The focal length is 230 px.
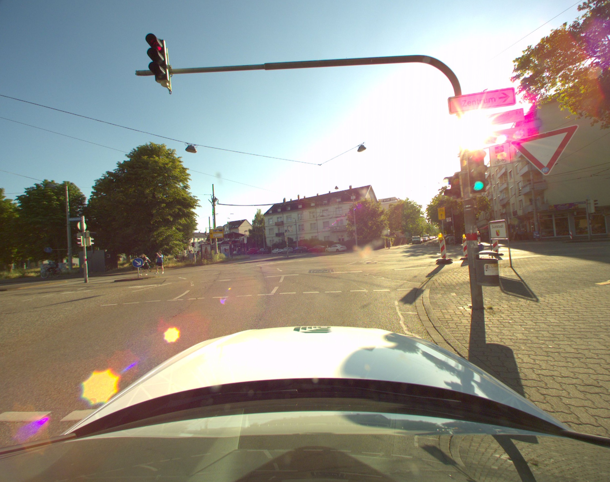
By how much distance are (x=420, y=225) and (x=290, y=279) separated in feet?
248

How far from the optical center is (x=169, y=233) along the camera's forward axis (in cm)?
2903

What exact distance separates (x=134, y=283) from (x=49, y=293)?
3.82 m

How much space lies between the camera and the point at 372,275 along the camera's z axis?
31.8 ft

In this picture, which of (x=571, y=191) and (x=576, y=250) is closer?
(x=576, y=250)

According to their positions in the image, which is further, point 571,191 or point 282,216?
point 282,216

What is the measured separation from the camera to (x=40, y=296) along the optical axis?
10484 mm

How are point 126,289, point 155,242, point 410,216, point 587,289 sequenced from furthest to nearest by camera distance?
1. point 410,216
2. point 155,242
3. point 126,289
4. point 587,289

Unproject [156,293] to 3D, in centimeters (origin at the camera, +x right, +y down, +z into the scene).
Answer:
(-576, 200, 860)

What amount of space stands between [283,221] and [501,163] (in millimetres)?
72844

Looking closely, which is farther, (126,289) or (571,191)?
(571,191)

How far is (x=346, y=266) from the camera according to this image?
13.2 metres

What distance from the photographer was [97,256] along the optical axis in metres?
27.1

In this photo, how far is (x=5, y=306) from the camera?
876cm

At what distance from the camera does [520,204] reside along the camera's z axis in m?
35.4

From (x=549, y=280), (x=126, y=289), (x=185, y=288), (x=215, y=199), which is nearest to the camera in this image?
(x=549, y=280)

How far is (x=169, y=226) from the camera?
3007 centimetres

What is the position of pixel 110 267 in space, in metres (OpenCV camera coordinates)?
(-24.63, 3.37, 28.26)

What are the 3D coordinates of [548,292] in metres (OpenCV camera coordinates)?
(5.29, 1.16, 5.04)

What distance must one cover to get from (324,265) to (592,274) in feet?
35.3

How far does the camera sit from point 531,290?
5349 millimetres

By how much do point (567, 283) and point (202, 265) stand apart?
3032 cm

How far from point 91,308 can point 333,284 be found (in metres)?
7.58
